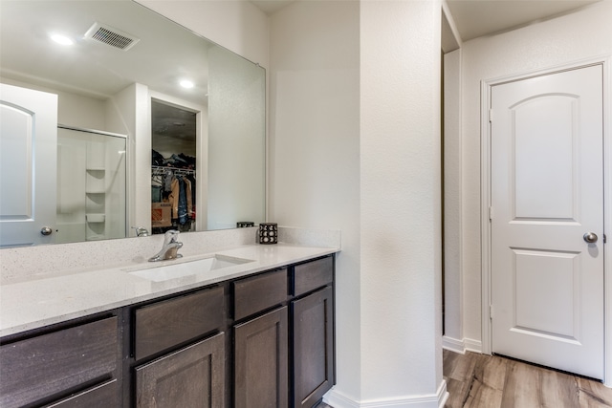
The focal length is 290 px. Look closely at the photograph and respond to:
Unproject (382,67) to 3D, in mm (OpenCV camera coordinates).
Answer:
(433, -768, 1646)

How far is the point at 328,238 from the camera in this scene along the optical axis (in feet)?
5.80

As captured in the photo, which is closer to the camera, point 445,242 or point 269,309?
point 269,309

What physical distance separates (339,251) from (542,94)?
184 centimetres

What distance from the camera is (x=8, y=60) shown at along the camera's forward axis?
42.8 inches

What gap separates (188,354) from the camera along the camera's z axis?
3.29ft

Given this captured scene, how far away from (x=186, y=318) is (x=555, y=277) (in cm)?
236

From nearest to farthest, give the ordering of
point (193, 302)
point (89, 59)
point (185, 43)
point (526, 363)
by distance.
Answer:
point (193, 302), point (89, 59), point (185, 43), point (526, 363)

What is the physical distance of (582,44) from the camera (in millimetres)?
1941

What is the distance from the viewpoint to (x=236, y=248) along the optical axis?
1.79 meters

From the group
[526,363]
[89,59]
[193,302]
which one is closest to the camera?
[193,302]

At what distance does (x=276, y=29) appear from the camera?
209cm

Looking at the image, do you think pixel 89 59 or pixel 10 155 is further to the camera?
pixel 89 59

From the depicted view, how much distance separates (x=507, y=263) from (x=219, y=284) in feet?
6.96

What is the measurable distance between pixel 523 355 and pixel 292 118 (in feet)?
7.78

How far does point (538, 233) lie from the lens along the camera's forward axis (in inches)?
81.6

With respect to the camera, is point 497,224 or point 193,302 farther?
point 497,224

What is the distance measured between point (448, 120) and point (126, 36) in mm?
2213

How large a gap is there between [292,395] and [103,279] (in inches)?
39.6

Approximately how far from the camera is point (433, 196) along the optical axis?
1584 mm

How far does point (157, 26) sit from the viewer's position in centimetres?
151

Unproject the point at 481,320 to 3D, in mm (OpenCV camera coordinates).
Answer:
(1361, 905, 2271)

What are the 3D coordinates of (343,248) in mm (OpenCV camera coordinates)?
(221, 263, 1716)
